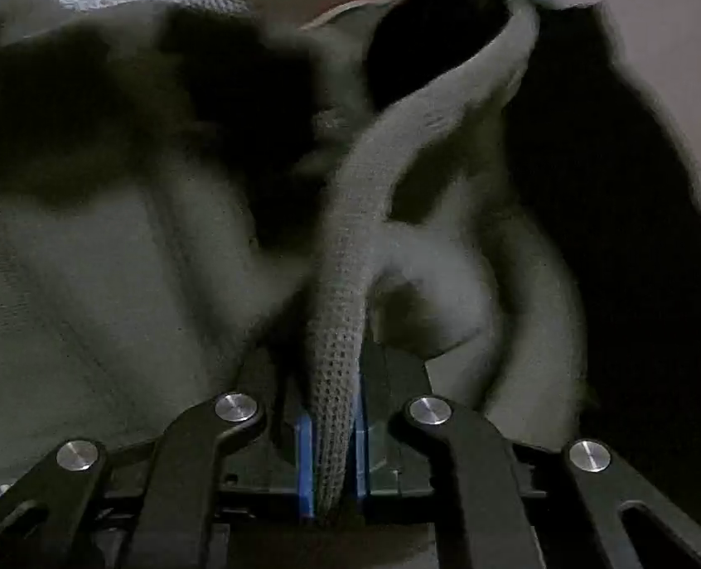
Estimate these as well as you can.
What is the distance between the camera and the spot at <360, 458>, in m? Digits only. 0.078
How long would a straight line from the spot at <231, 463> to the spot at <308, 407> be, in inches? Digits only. 0.7
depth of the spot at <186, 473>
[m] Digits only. 0.067
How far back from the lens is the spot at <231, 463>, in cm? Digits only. 7.3
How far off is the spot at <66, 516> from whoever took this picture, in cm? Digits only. 5.7
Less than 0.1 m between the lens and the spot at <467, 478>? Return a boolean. True
